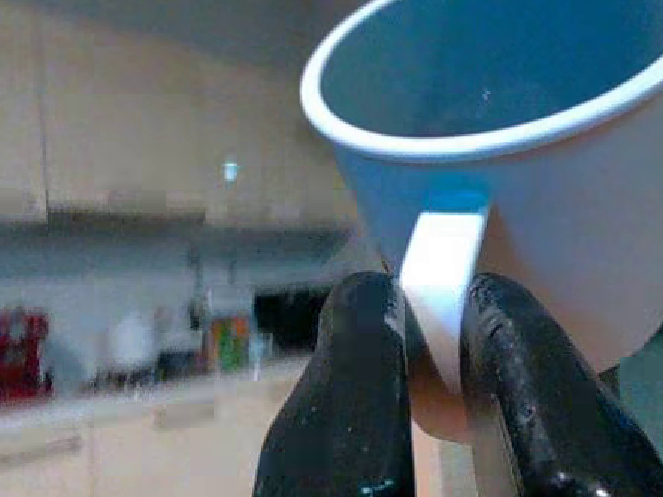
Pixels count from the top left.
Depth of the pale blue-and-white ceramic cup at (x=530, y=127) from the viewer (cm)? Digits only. 9.6
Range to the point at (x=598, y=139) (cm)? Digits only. 9.7
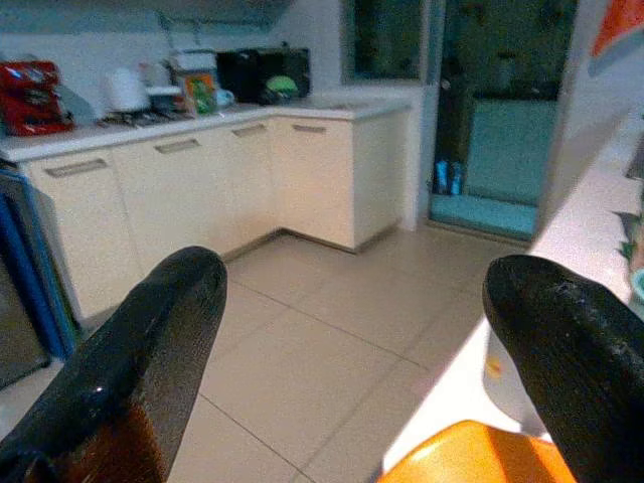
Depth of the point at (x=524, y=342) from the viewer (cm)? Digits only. 8.3
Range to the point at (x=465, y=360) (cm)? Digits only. 33.5
